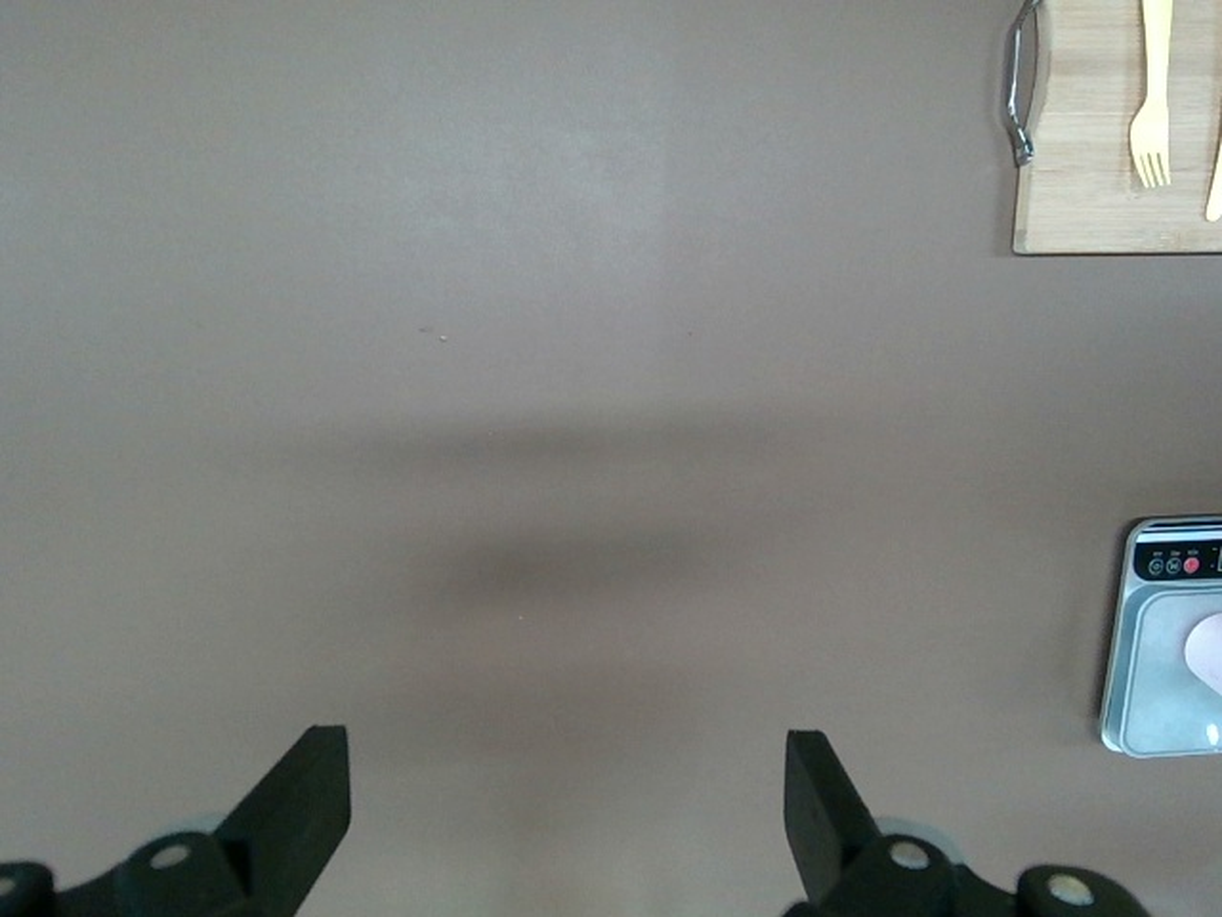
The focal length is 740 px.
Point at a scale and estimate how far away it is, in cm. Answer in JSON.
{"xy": [1154, 650], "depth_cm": 57.5}
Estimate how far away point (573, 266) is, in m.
0.51
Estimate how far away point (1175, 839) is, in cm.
65.9
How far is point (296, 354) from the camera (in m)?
0.51
